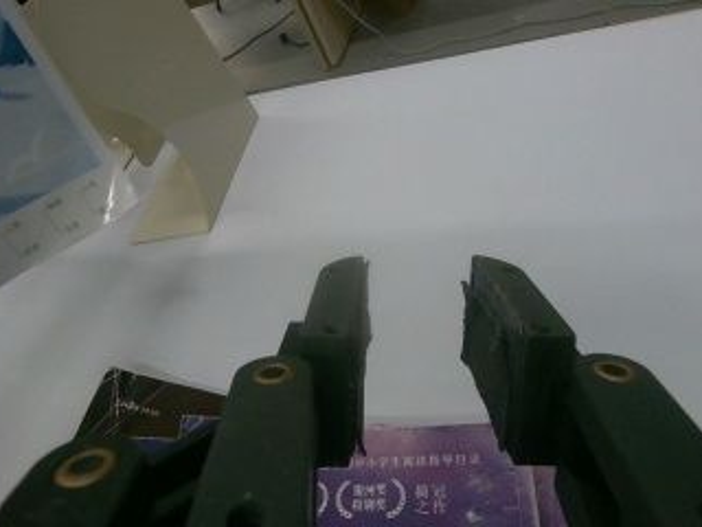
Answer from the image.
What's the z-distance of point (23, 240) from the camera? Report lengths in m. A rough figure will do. approx. 0.26m
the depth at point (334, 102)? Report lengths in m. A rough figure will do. approx. 0.40m
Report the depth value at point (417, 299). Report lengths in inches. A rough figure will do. approx. 10in
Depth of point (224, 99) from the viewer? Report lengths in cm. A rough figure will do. approx. 39cm
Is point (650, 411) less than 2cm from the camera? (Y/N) N
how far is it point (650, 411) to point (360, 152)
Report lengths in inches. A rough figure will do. approx. 12in
